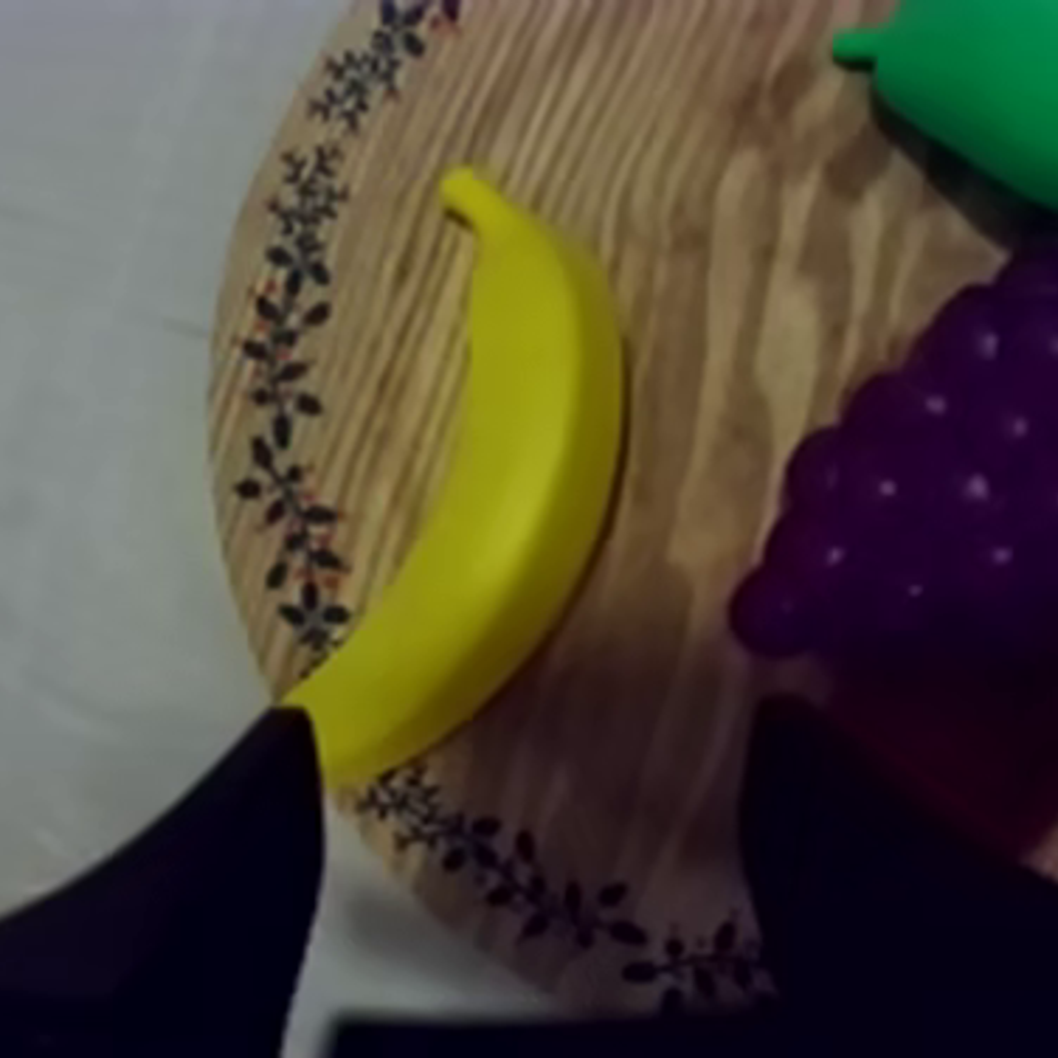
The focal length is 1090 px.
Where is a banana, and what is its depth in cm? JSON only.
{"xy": [468, 609], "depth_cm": 23.6}
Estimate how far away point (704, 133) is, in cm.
25.9
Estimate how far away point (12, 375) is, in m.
0.338
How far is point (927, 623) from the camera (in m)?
0.197
